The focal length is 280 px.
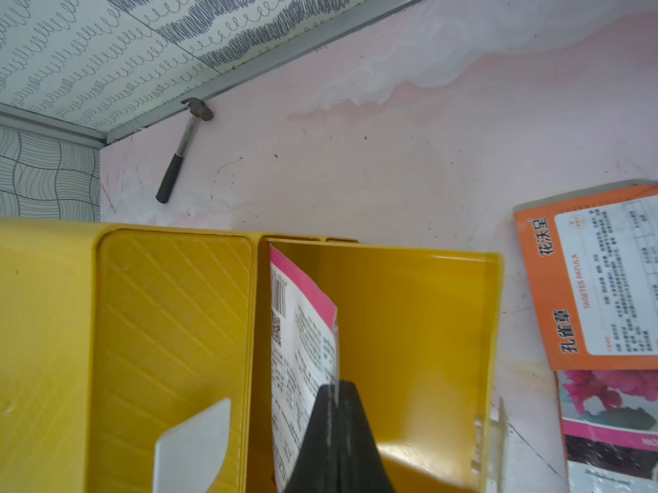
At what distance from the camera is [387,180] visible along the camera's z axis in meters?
0.274

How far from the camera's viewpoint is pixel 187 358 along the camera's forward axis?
12.5 centimetres

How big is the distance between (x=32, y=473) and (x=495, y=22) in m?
0.399

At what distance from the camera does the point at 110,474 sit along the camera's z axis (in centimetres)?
10.2

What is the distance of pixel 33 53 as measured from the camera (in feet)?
1.210

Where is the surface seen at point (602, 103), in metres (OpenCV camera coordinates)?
(0.198, -0.097, 0.195)

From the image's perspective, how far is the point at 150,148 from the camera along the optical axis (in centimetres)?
48.6

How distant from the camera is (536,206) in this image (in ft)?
0.706

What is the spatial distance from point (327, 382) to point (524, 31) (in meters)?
0.290

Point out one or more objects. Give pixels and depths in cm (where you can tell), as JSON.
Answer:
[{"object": "hammer", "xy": [182, 149], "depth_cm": 43.2}, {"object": "pink bag", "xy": [297, 341]}]

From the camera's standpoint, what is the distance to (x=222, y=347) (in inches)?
5.54

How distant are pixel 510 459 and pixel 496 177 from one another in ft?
0.698

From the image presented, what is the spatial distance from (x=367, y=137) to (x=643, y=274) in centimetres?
23.4

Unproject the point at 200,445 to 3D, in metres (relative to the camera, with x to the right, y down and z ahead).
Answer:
(-0.056, 0.082, 0.124)

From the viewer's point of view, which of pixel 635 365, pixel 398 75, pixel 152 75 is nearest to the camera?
pixel 635 365

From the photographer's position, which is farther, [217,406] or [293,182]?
[293,182]

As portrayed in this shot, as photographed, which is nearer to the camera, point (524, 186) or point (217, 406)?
point (217, 406)

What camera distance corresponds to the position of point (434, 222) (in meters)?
0.252
